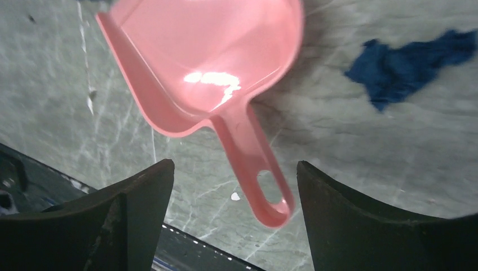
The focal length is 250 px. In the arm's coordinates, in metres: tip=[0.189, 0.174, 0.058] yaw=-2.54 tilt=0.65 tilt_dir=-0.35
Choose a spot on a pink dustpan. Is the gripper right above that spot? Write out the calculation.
Pink dustpan: pixel (208, 51)
Spot straight below the gripper: (240, 159)
Error right in the image ≈ -0.041 m
Error up in the image ≈ 0.064 m
Image right, in the arm's axes = (cos(yaw), sin(yaw)) = (cos(-2.54), sin(-2.54)) = (-0.824, -0.566)
Image up, in the arm's axes = (-sin(yaw), cos(yaw)) = (0.566, -0.824)
Move = error right · image right + error up · image up = -0.041 · (-0.824, -0.566) + 0.064 · (0.566, -0.824) = (0.070, -0.030) m
New position = tip + move = (0.189, 0.174) + (0.070, -0.030) = (0.259, 0.144) m
Distance to move = √(0.070² + (-0.030)²) = 0.076 m
Lined up (within 0.02 m)? 0.076 ≥ 0.02, so no
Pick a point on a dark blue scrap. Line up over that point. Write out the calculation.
Dark blue scrap: pixel (412, 62)
Spot straight below the gripper: (240, 159)
Error right in the image ≈ 0.086 m
Error up in the image ≈ 0.061 m
Image right, in the arm's axes = (cos(yaw), sin(yaw)) = (cos(-2.54), sin(-2.54)) = (-0.824, -0.566)
Image up, in the arm's axes = (-sin(yaw), cos(yaw)) = (0.566, -0.824)
Move = error right · image right + error up · image up = 0.086 · (-0.824, -0.566) + 0.061 · (0.566, -0.824) = (-0.036, -0.099) m
New position = tip + move = (0.189, 0.174) + (-0.036, -0.099) = (0.153, 0.075) m
Distance to move = √((-0.036)² + (-0.099)²) = 0.105 m
Already lined up (within 0.02 m)? 0.105 ≥ 0.02, so no
